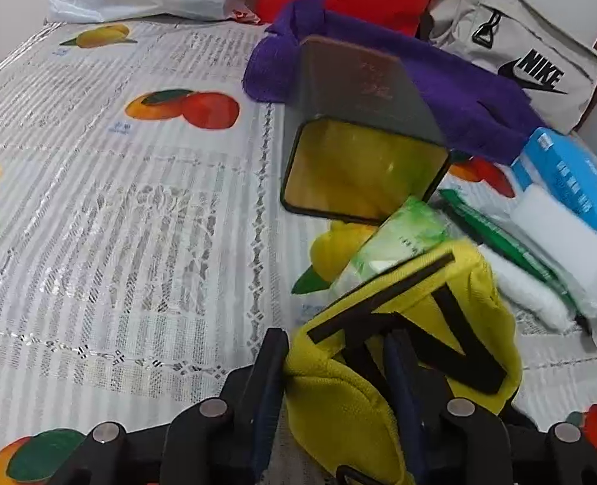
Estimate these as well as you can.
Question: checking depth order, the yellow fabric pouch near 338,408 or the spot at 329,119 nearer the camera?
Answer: The yellow fabric pouch near 338,408.

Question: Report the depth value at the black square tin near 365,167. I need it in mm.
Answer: 174 millimeters.

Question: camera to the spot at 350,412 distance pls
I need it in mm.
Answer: 99 millimeters.

